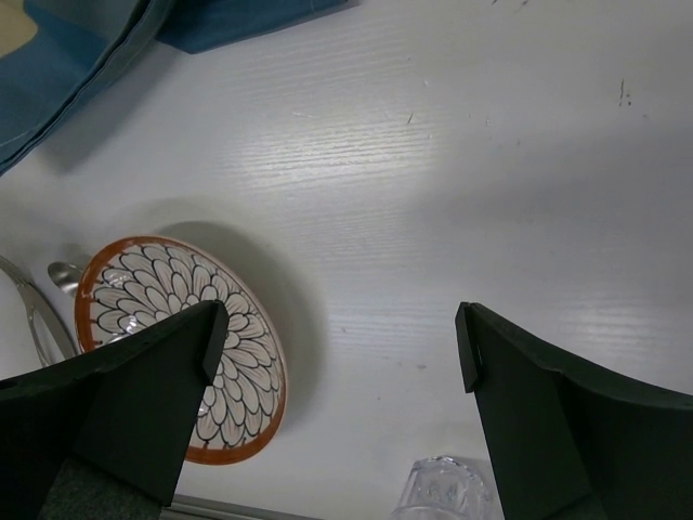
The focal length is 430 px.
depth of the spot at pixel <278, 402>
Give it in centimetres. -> roughly 32.8 cm
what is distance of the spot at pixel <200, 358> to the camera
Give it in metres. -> roughly 0.135 m
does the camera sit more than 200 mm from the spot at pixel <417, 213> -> yes
